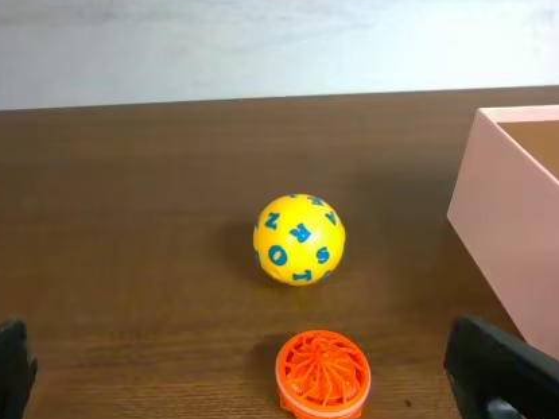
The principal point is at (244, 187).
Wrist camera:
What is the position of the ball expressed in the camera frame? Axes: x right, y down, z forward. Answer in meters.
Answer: (0.037, 0.026, 0.290)
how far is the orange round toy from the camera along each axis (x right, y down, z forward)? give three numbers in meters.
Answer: (0.043, 0.100, 0.248)
